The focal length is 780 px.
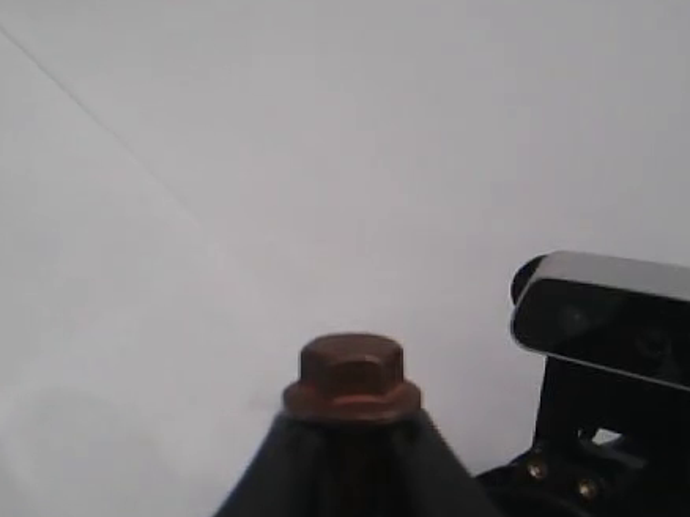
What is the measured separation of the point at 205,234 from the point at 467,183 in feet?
0.80

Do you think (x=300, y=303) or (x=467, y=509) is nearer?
(x=467, y=509)

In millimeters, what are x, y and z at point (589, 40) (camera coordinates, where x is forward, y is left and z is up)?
(562, -176, 157)

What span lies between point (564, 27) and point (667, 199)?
0.15 m

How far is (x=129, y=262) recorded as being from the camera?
0.60m

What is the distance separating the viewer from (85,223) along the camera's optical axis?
1.947 ft

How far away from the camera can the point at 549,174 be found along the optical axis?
0.60 meters

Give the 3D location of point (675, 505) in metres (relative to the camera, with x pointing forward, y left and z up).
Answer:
(0.199, -0.083, -0.062)

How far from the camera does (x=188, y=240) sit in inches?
26.82

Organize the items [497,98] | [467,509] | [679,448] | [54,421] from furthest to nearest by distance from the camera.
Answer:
[497,98] > [54,421] > [679,448] > [467,509]

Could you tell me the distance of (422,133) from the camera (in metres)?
0.62

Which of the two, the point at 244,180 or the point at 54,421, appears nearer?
the point at 54,421

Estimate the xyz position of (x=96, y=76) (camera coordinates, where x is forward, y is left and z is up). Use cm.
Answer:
(67.6, 21.5, 15.8)

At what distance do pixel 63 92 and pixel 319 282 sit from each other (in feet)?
0.93

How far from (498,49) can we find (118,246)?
326 mm

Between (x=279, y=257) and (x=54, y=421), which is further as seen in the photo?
(x=279, y=257)

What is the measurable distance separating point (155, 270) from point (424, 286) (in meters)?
0.23

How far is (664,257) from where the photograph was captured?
0.60 metres

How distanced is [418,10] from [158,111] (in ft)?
0.79

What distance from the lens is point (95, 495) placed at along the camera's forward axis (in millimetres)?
434

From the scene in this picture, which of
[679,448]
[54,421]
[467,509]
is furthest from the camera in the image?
[54,421]

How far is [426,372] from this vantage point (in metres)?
0.70

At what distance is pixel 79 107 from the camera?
27.41 inches
